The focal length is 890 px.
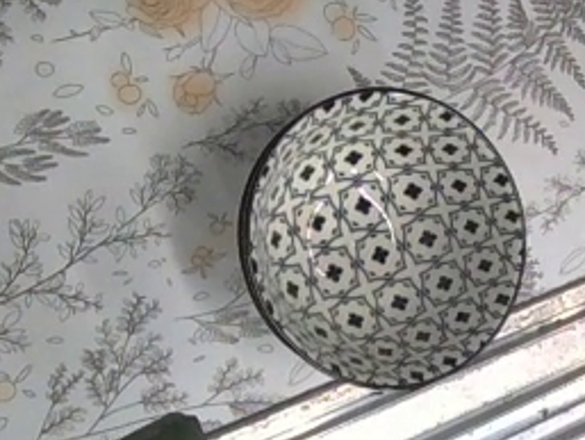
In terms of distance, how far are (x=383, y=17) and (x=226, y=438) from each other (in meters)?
0.203

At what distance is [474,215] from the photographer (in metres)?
0.349

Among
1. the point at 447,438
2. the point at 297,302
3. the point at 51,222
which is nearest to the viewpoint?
the point at 297,302

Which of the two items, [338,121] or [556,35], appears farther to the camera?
[556,35]

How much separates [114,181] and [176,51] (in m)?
0.059

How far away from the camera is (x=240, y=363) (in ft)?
1.316

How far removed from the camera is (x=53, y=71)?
0.381 metres

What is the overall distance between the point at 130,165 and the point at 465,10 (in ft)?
0.556

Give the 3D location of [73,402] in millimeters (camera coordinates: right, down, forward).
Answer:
(-89, 76, 385)

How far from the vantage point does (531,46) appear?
0.433 metres

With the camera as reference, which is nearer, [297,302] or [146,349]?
[297,302]

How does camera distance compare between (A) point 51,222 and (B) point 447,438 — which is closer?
(A) point 51,222

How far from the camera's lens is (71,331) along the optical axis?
1.259ft

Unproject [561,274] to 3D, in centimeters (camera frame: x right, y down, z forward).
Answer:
(13.7, 2.7, 44.2)

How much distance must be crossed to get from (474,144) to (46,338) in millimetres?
190

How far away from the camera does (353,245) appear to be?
1.104ft

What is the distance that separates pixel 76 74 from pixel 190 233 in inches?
3.00

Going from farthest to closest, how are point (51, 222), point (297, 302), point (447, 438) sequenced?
point (447, 438)
point (51, 222)
point (297, 302)

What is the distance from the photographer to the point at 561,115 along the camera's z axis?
1.439ft

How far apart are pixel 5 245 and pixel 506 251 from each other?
0.198 meters

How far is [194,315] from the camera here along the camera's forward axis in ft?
1.299

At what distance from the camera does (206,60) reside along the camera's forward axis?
0.395m

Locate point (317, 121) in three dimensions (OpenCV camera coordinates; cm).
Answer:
(1.0, -3.5, 33.1)
